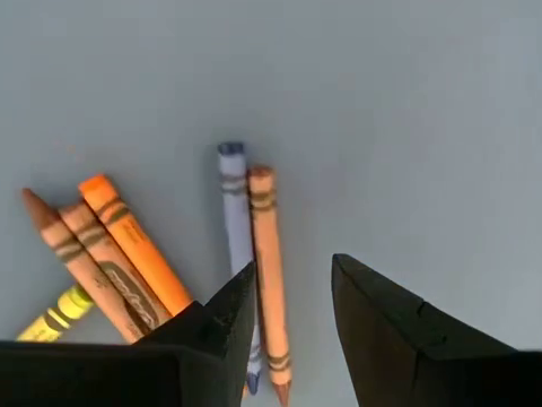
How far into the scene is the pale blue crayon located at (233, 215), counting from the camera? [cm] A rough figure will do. 12 cm
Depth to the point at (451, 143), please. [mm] 135 mm
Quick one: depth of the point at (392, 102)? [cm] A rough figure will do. 13 cm
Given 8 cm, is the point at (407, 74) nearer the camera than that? No
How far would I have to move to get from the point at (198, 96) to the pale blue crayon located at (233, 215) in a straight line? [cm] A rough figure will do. 4 cm
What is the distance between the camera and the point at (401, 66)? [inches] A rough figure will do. 5 in
